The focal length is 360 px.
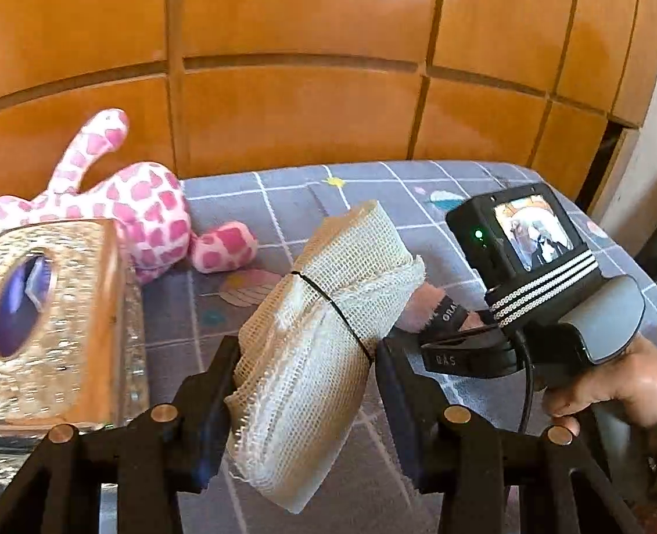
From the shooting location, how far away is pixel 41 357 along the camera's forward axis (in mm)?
125

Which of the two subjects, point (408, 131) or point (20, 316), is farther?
point (408, 131)

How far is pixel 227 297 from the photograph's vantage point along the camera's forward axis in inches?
12.39

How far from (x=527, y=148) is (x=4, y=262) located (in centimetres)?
92.4

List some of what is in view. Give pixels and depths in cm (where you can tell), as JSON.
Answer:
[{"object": "white grid", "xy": [322, 368], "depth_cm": 10.5}, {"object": "pink-and-white spotted plush toy", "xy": [126, 206], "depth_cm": 23.1}, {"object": "thin black band", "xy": [334, 305]}, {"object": "glittery gold tissue box", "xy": [39, 322], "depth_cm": 13.8}]

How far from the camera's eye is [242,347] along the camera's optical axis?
10.7 cm

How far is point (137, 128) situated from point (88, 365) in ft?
1.260

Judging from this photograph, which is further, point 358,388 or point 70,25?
point 70,25

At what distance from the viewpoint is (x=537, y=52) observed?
1.779 feet

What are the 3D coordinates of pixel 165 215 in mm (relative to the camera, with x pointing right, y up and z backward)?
(-124, 38, -251)

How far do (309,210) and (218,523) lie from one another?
1.155 feet

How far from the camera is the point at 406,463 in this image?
0.076 metres

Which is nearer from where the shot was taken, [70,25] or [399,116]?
[70,25]

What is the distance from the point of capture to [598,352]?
125mm

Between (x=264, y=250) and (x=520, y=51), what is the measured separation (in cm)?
62.4

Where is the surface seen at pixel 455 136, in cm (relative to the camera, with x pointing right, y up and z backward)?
(24.5, 24.5, -62.0)

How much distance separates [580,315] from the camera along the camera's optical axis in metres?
0.138

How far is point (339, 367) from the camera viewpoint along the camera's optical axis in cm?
11.0
